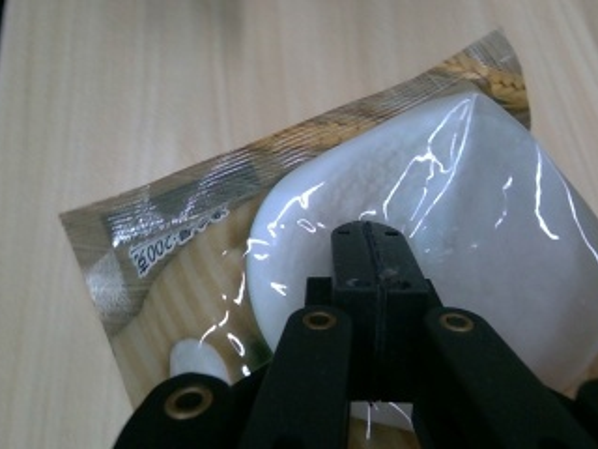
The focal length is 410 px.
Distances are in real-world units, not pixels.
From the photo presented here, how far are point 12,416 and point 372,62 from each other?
0.522 ft

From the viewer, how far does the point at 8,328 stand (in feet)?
0.406

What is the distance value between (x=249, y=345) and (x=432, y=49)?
126 millimetres

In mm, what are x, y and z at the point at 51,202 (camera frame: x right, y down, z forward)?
(-80, -7, 136)

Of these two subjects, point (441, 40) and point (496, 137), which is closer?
point (496, 137)

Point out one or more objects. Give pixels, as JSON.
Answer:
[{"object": "clear packet", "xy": [413, 232]}]

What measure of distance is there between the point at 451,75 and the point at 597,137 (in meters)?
0.056

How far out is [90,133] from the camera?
143 mm

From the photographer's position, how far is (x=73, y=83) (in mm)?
150

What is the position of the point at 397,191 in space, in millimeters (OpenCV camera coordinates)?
(29, -10, 117)

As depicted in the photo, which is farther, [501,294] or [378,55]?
[378,55]

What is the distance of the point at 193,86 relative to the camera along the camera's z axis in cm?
14.8

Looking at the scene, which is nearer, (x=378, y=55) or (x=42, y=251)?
(x=42, y=251)

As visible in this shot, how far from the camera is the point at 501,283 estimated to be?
10.6 cm

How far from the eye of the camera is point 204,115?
14.4cm

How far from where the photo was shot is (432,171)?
117 mm

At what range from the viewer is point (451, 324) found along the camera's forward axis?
0.225ft

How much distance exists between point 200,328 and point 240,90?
8.7 centimetres
